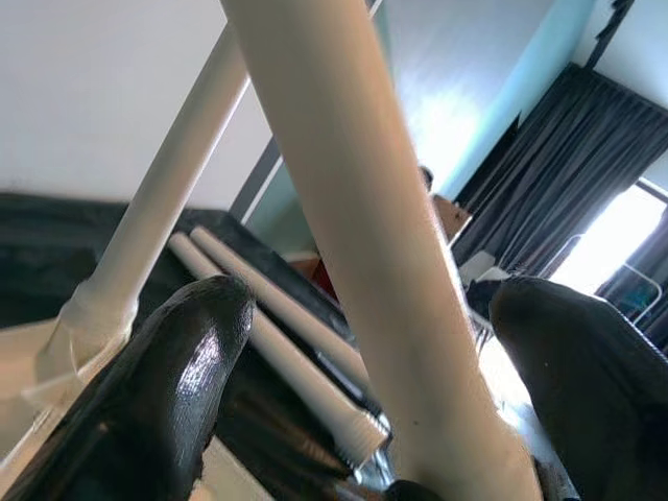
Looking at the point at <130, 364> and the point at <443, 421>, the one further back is the point at <443, 421>.
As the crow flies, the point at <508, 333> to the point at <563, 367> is 0.015 meters.
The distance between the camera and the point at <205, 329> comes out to 0.076 meters.
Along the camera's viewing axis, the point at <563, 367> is 0.076 meters out.
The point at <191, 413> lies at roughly 0.069 meters from the camera.
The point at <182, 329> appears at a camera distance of 0.073 meters.
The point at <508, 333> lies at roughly 0.090 meters from the camera.
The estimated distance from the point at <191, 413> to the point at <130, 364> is 0.013 meters.
